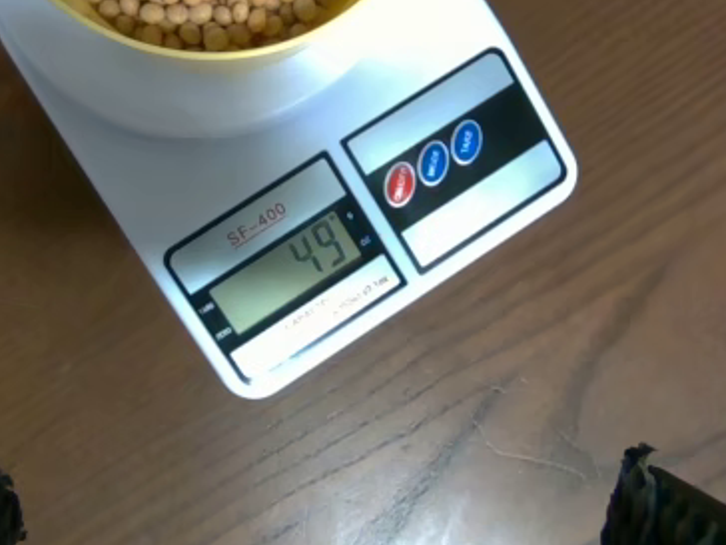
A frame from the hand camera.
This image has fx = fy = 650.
<question>Estimate how far the display sits to the left or right of the gripper tips.</question>
<answer>left 0.4 in</answer>
<question>Estimate how far the scale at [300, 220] sits to the left or right of the gripper tips.</question>
<answer>left 0.2 in</answer>
<question>How far does the TCP still need to travel forward to reach the level of the display?</question>
<answer>5.2 in</answer>
<question>remaining fingertip advance to the scale?</question>
<answer>5.5 in</answer>
